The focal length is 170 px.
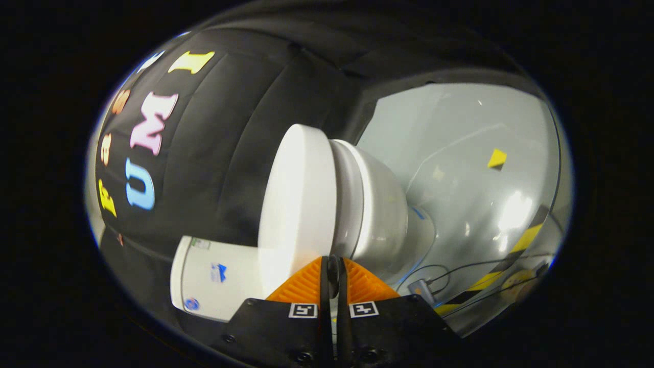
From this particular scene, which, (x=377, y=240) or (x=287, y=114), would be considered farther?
(x=287, y=114)

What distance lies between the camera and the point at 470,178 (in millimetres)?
259

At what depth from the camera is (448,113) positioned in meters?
0.321

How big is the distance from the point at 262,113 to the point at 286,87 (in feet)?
0.566

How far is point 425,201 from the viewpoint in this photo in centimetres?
35.6

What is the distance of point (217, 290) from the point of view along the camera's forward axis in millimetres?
252

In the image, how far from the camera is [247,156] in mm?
662

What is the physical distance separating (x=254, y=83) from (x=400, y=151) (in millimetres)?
661

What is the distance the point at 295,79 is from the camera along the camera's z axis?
568 millimetres

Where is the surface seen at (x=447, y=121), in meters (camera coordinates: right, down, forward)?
(0.306, -0.210, 0.326)

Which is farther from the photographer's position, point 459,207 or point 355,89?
point 355,89

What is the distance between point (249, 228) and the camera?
2.749 ft

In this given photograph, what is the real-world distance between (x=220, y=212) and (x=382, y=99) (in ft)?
3.271

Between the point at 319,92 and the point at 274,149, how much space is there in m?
0.371

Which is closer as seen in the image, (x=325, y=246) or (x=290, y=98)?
(x=325, y=246)

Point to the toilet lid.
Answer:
(296, 199)

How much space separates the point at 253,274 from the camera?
0.360 metres

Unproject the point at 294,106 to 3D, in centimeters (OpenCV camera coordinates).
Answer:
(-16.2, -42.4, 63.5)
